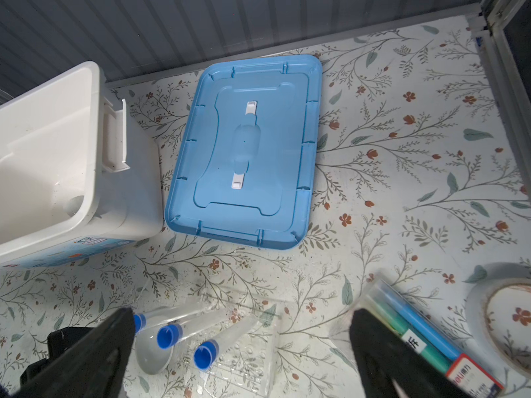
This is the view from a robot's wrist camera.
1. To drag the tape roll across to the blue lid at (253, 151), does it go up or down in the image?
up
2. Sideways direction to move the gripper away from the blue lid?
left
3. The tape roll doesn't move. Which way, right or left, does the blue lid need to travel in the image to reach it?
right
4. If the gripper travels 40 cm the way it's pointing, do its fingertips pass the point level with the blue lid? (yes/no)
yes
